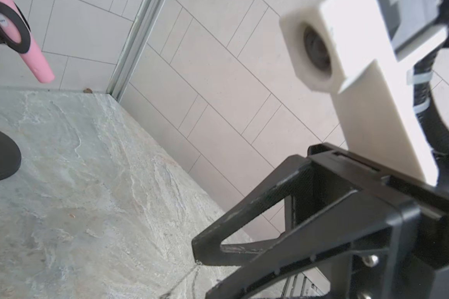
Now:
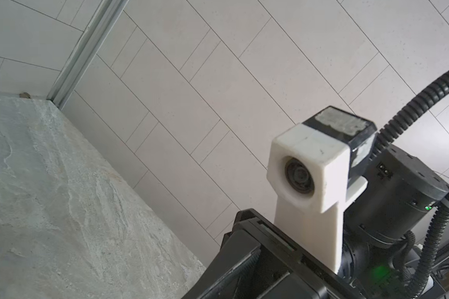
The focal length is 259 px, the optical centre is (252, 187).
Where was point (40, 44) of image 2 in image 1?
[97, 38]
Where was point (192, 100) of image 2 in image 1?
[240, 76]
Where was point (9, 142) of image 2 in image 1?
[78, 133]
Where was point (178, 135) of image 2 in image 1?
[228, 116]
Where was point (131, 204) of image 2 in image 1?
[188, 188]
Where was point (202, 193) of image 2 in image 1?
[255, 174]
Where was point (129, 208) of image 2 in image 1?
[186, 192]
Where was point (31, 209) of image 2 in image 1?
[100, 193]
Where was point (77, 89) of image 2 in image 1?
[131, 80]
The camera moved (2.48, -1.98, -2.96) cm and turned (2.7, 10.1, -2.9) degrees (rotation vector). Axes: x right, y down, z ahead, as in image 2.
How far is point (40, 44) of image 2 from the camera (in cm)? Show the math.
Same point in image 1: (97, 38)
Lens distortion: small, but non-square pixels can throw off triangulation
Depth ≈ 58.7 cm
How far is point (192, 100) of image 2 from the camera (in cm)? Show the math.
Same point in image 1: (240, 76)
Lens distortion: small, but non-square pixels can throw off triangulation
Depth ≈ 67.1 cm
